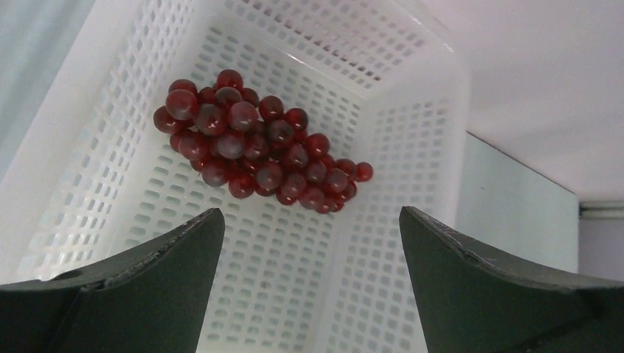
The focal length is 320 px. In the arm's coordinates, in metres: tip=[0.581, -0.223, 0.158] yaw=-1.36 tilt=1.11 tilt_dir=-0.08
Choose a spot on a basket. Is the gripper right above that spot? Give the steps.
Basket: pixel (356, 59)
Spot straight below the gripper: (231, 222)
Gap right in the picture ~ 0.103 m
Gap up in the picture ~ 0.158 m
Picture right, in the arm's axes = (cos(yaw), sin(yaw)) = (cos(-1.36), sin(-1.36)) = (0.209, -0.978)
Picture up, in the arm's axes = (-sin(yaw), cos(yaw)) = (0.978, 0.209)
Move = gap right * picture right + gap up * picture up = 0.103 * (0.209, -0.978) + 0.158 * (0.978, 0.209) = (0.176, -0.068) m
Goal = tip + move = (0.581, -0.223) + (0.176, -0.068) = (0.757, -0.291) m
Distance to move = sqrt(0.176**2 + (-0.068)**2) = 0.189 m
Lined up (within 0.02 m)? 0.189 >= 0.02, so no
